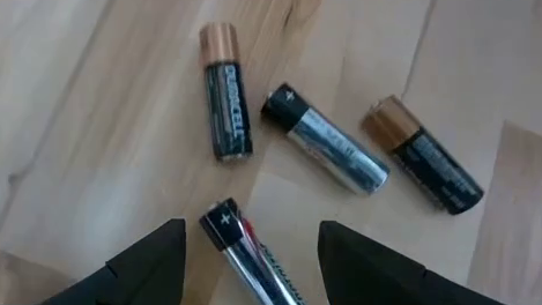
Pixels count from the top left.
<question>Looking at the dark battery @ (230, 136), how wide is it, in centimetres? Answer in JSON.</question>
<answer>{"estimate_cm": 1.3}</answer>
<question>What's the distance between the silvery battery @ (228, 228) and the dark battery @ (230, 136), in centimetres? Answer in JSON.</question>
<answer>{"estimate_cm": 3.1}</answer>
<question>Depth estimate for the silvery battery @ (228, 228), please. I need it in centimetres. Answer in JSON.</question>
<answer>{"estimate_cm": 12.4}</answer>
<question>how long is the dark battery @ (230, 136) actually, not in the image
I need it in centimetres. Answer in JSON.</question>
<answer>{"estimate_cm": 5.1}</answer>
